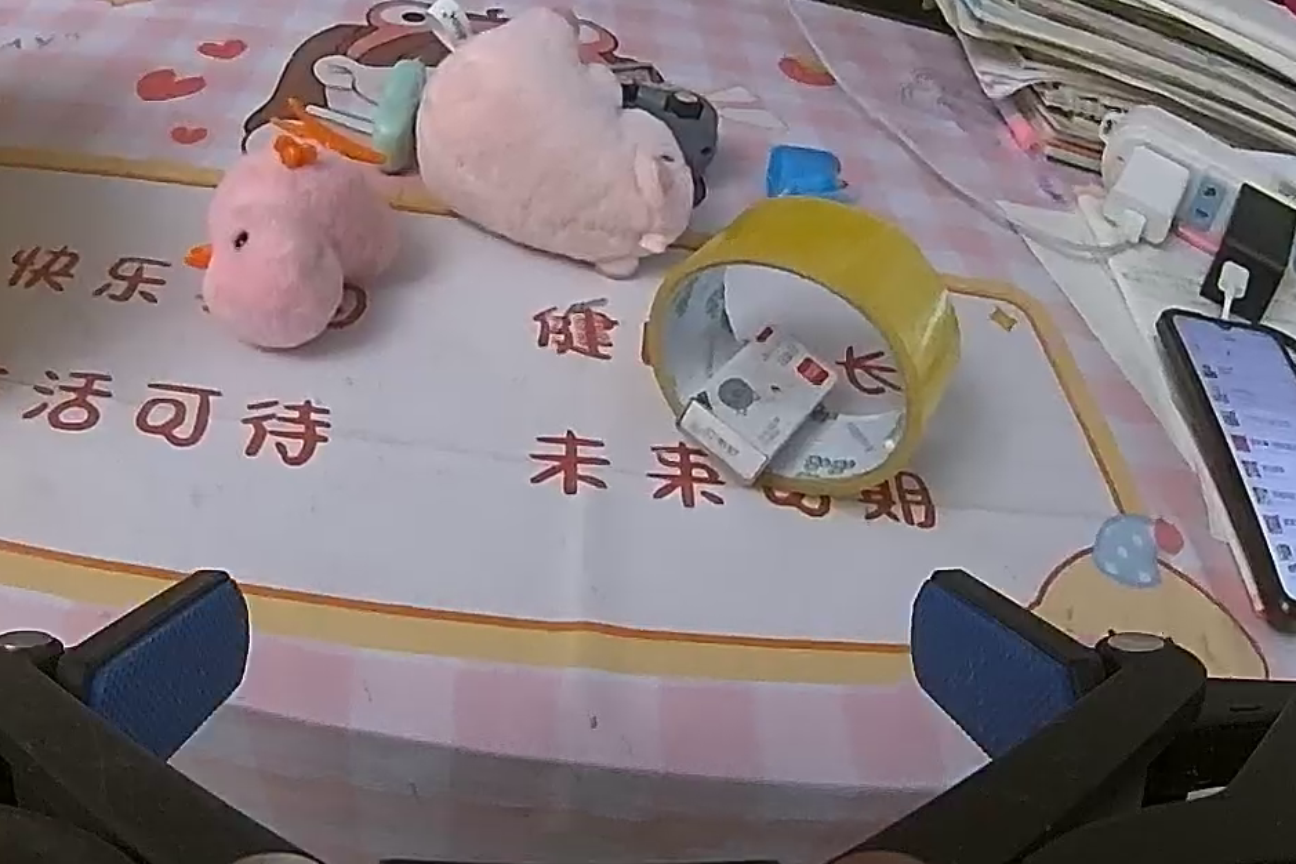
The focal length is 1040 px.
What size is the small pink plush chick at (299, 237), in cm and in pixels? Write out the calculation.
Real span ~ 7.0 cm
Edge pixels: (253, 347), (335, 153)
Span in pixels = sqrt((335 - 253)**2 + (347 - 153)**2) = 211 px
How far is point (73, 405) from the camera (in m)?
0.293
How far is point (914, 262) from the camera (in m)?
0.291
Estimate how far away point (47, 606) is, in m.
0.239
